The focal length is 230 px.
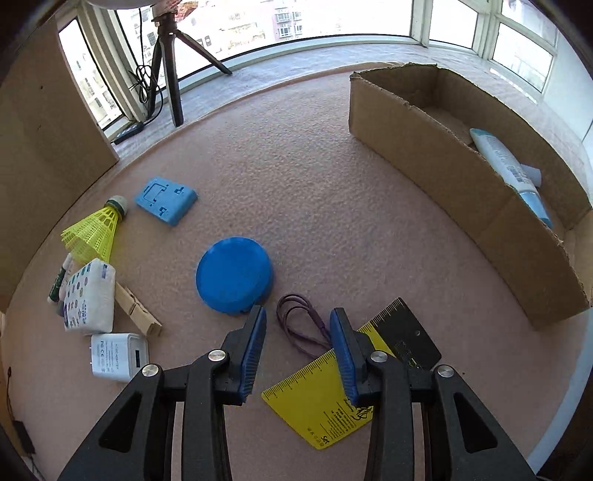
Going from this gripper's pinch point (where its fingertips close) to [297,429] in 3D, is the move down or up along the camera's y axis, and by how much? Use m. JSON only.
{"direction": "down", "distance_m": 0.063}

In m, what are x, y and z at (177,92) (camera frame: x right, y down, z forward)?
(-0.171, -0.229, 0.231)

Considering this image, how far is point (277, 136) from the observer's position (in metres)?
0.207

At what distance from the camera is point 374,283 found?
13.4 centimetres

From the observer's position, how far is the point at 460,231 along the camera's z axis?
0.143 meters

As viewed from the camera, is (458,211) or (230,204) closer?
(458,211)

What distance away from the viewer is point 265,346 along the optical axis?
0.124 meters

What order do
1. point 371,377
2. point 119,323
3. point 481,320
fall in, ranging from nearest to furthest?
point 371,377 → point 481,320 → point 119,323

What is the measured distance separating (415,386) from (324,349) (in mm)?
65

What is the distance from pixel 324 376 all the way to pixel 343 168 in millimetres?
156

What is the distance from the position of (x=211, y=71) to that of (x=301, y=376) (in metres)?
0.516

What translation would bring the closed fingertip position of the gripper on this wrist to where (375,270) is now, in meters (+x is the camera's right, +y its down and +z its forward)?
(0.049, -0.023, 0.007)

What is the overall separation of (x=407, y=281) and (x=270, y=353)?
0.096 meters

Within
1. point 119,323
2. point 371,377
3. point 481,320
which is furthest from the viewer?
point 119,323

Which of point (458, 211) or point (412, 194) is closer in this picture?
point (458, 211)

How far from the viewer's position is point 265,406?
108 millimetres

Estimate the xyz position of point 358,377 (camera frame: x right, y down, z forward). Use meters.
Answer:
(0.022, 0.045, 0.070)

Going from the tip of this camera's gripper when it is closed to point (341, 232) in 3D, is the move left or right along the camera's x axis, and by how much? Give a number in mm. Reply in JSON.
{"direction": "right", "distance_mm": 30}

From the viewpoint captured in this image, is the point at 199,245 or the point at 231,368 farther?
the point at 199,245

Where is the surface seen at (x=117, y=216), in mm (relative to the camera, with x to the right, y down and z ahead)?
(-181, -36, 174)

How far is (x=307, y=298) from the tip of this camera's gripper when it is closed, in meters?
0.010

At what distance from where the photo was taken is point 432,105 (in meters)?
0.216

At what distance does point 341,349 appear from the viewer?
90 millimetres

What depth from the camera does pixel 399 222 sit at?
0.151m

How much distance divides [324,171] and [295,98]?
5.80 inches

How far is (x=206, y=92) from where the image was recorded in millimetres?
306

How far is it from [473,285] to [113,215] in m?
0.311
